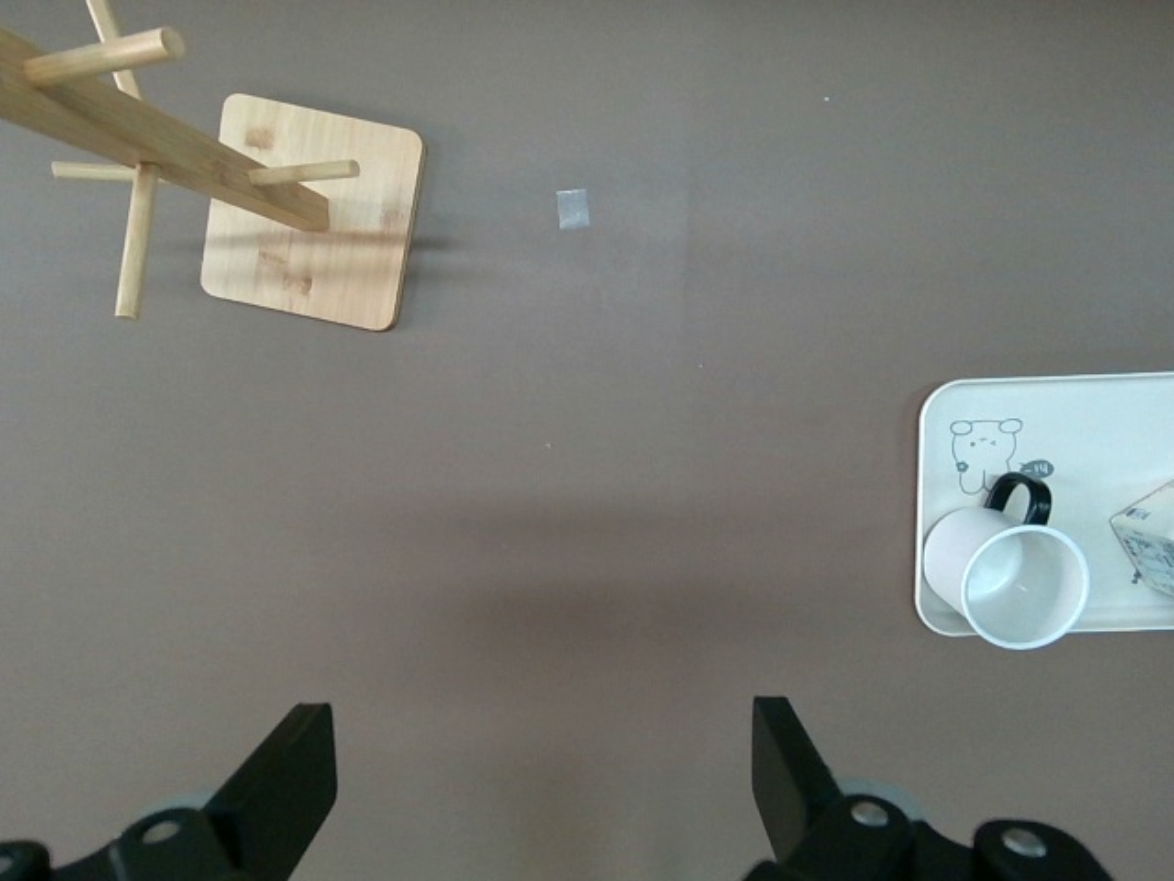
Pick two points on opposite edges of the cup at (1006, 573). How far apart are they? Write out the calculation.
True size ≈ 9.2 cm
Edges: (956, 609), (1062, 534)
Apparent size = √((1062 - 956)² + (609 - 534)²) = 130 px
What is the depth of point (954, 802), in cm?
63.3
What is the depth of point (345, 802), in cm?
64.3
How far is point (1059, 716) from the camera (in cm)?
62.1
